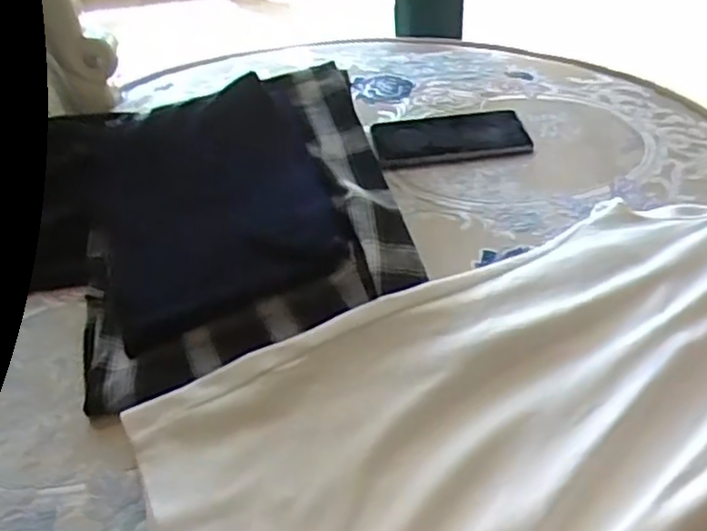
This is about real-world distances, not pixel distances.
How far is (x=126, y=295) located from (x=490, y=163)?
368mm

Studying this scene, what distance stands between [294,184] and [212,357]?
0.534 ft

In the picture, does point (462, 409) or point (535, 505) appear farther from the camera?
point (462, 409)

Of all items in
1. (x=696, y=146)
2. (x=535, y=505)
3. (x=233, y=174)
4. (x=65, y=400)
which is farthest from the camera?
(x=696, y=146)

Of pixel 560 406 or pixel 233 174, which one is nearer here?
pixel 560 406

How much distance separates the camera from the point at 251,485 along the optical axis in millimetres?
417

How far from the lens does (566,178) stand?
0.655 metres

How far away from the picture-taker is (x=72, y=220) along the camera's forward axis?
58.7cm

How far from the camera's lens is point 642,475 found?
0.401 metres

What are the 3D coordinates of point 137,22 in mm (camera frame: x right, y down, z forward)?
(-630, -710, 1969)

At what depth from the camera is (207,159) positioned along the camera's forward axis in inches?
22.84

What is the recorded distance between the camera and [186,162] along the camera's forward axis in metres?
0.584

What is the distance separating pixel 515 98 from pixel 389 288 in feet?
1.212

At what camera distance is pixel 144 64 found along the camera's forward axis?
6.721 ft

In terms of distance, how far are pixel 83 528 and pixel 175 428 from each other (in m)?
0.079

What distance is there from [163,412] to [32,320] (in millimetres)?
179

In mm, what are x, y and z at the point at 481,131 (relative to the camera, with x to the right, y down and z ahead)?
(134, -140, 706)

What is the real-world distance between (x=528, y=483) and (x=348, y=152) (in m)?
0.327

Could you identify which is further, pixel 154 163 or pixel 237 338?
pixel 154 163

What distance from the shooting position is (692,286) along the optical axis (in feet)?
1.676

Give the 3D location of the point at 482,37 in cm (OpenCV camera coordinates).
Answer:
(51.7, -91.5, 270.9)

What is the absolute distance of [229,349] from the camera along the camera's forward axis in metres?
0.491

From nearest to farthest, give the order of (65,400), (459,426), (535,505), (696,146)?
1. (535,505)
2. (459,426)
3. (65,400)
4. (696,146)
